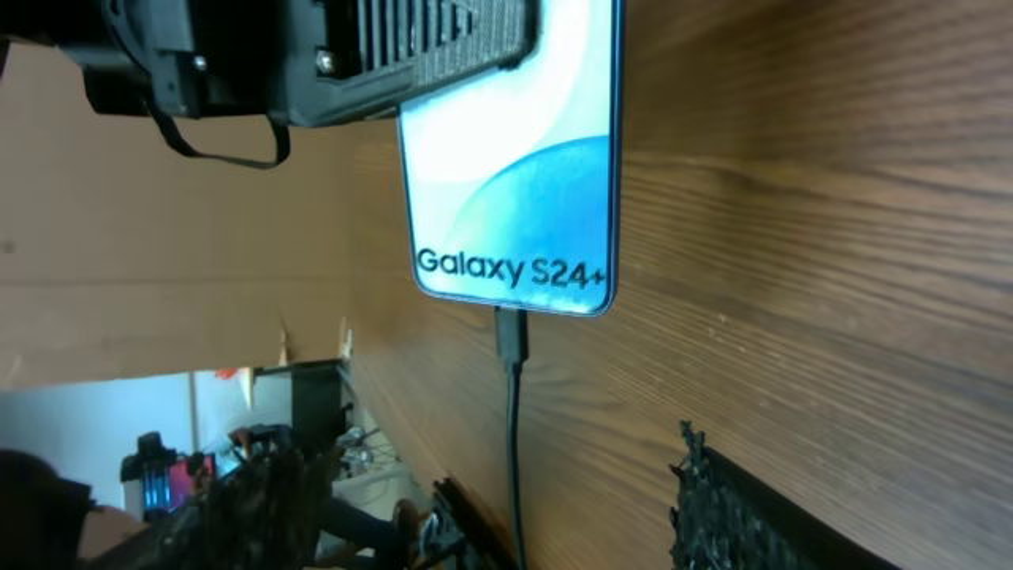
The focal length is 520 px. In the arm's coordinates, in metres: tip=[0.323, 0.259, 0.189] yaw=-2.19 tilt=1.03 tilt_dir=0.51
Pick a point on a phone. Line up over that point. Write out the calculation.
Phone: at (512, 136)
Spot straight below the gripper: (917, 358)
Offset right in the picture ≈ -0.050 m
Offset up in the picture ≈ 0.075 m
Picture right, in the arm's axes = (cos(yaw), sin(yaw)) = (cos(-2.19), sin(-2.19)) = (-0.580, -0.814)
Picture up, in the arm's axes = (-sin(yaw), cos(yaw)) = (0.814, -0.580)
Move = offset right × picture right + offset up × picture up = -0.050 × (-0.580, -0.814) + 0.075 × (0.814, -0.580) = (0.090, -0.003) m
Target = tip + move = (0.323, 0.259) + (0.090, -0.003) = (0.413, 0.256) m
Length of the move = √(0.090² + (-0.003)²) = 0.090 m
Already lined up (within 0.02 m)? 0.090 ≥ 0.02, so no
